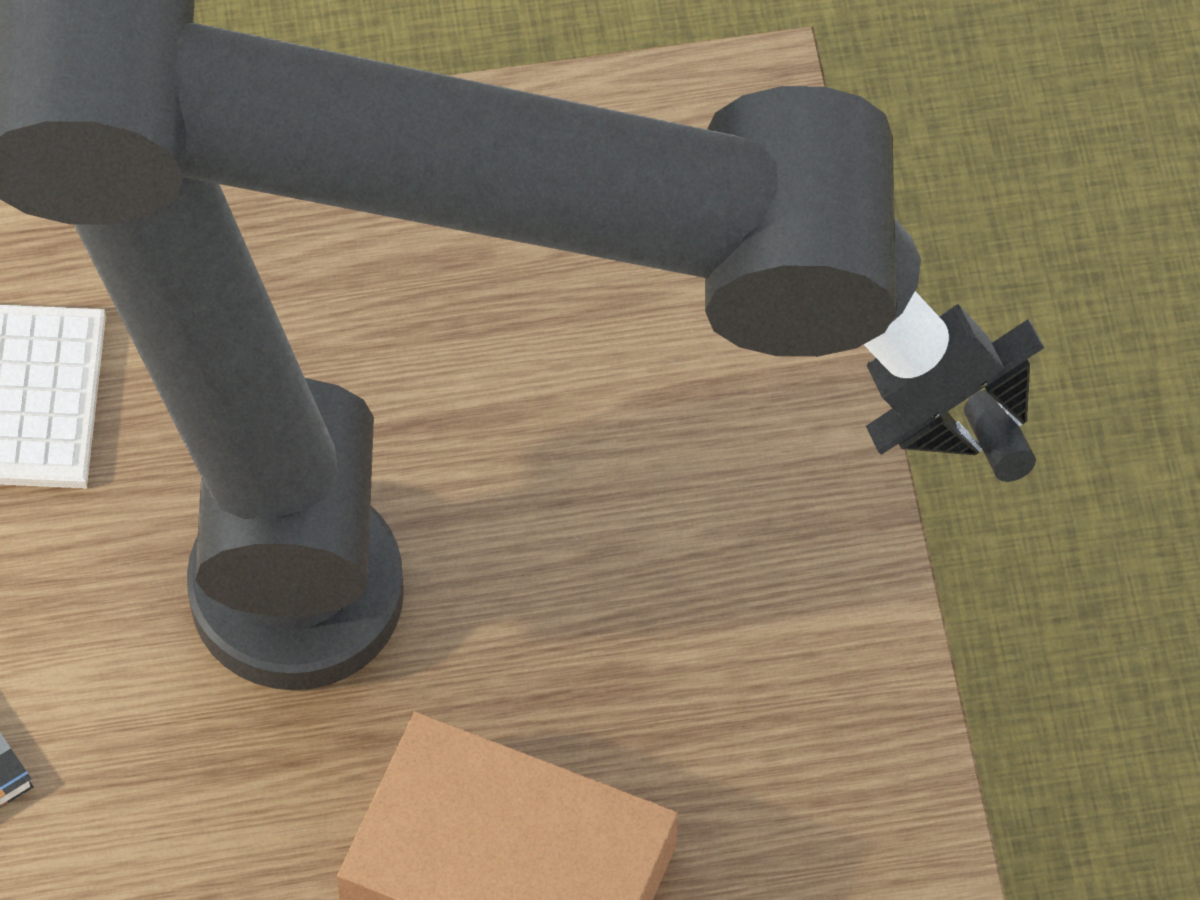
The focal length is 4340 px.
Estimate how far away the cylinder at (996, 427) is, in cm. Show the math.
Physical size ≈ 6.0 cm
Endpoints: (978, 392), (1021, 477)
Size in the image = √((1021 - 978)² + (477 - 392)²) = 95 px
Depth = focal length × physical size / size in the image = 4340 × 6.0 / 95 = 274.1 cm
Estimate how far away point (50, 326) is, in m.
2.91
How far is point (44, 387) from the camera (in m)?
2.89
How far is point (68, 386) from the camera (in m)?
2.89
